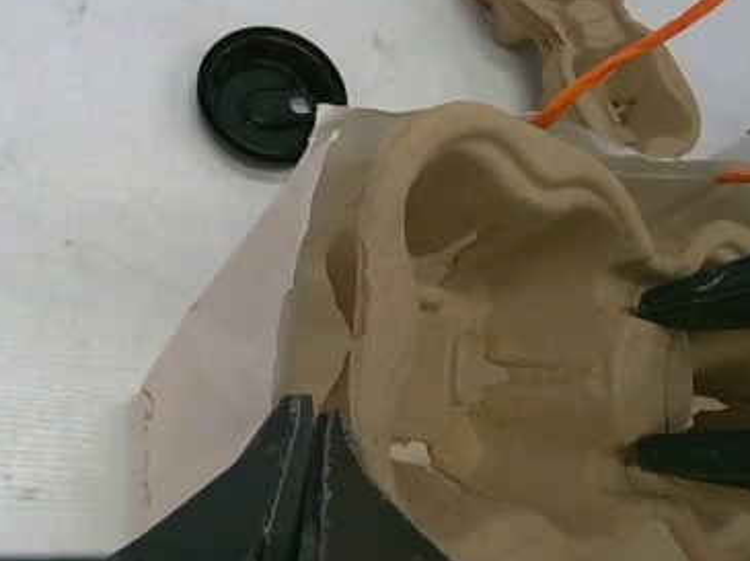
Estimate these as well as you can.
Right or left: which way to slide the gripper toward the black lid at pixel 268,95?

left

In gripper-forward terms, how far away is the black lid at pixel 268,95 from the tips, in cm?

33.8

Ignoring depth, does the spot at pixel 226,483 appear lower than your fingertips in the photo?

yes

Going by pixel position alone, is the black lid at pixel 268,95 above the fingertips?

yes

